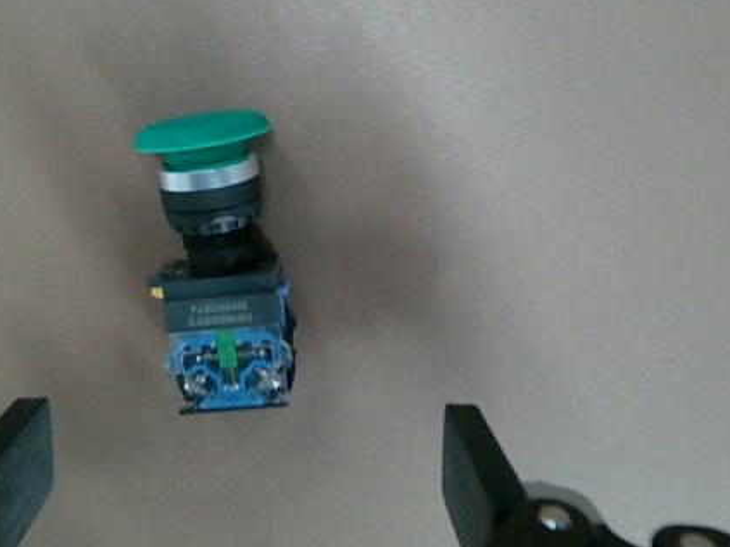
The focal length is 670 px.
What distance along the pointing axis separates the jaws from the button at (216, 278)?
2.7 centimetres.
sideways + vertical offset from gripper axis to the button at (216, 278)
Roughly 1.2 centimetres left and 2.8 centimetres up.
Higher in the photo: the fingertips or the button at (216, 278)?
The button at (216, 278) is higher in the photo.
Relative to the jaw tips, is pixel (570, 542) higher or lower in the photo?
Pixel (570, 542) is lower in the photo.
